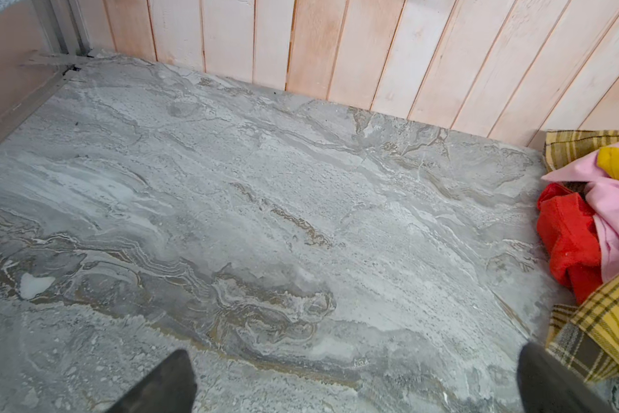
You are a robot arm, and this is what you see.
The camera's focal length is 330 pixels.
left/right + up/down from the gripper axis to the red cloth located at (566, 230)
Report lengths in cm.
right 23.6 / down 12.3

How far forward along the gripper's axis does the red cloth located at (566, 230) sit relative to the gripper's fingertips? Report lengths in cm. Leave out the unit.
23.3

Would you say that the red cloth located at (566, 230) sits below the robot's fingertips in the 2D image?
no

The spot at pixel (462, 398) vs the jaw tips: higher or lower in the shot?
lower

